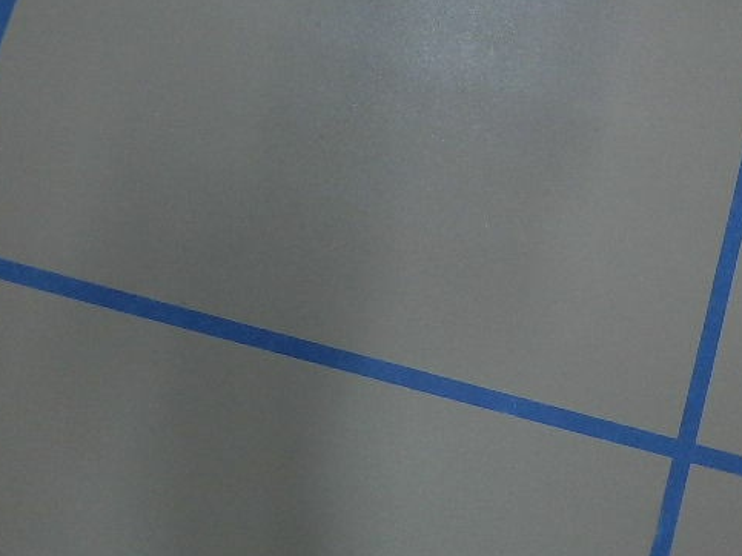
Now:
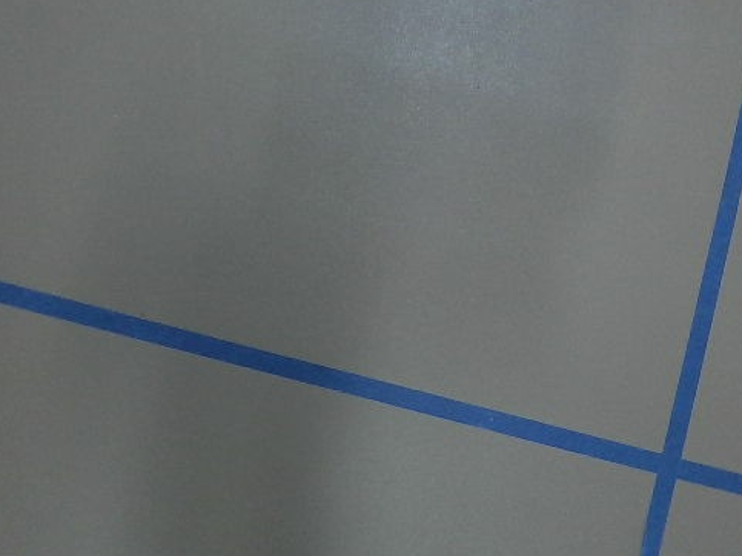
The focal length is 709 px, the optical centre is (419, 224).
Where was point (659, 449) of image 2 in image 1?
[674, 434]
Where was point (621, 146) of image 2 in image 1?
[638, 144]
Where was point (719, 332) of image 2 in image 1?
[732, 323]
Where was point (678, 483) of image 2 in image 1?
[692, 467]
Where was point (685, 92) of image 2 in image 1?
[700, 93]
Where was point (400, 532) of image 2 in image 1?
[426, 512]
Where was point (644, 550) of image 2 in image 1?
[660, 532]
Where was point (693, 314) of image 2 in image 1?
[707, 305]
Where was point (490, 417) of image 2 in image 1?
[513, 402]
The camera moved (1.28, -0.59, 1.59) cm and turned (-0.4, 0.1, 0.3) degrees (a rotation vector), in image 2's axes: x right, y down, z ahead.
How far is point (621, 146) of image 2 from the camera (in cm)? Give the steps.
Match in image 1: (638, 144)
Lens distortion: small
With the camera's turn undone = (638, 144) rotated by (0.4, -0.1, -0.3) degrees = (636, 138)
Disparity in x = 636 - 621 = 15 px
Pixels from centre = 636 - 419 = 217 px
Depth = (focal length × move right - pixels from centre × move ahead) / disparity = (709 × 1.28 - 217 × 1.59) / 15 = (907.52 - 345.03) / 15 = 562.49 / 15 = 37.5 cm
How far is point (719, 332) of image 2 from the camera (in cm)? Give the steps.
Match in image 1: (732, 323)
Lens distortion: small
With the camera's turn undone = (732, 323) rotated by (0.4, -0.1, -0.3) degrees = (731, 316)
Disparity in y = 316 - 332 = -16 px
Pixels from centre = 316 - 224 = 92 px
Depth = (focal length × move down - pixels from centre × move ahead) / disparity = (709 × (-0.59) - 92 × 1.59) / (-16) = (-418.31 - 146.28) / (-16) = -564.59 / (-16) = 35.3 cm
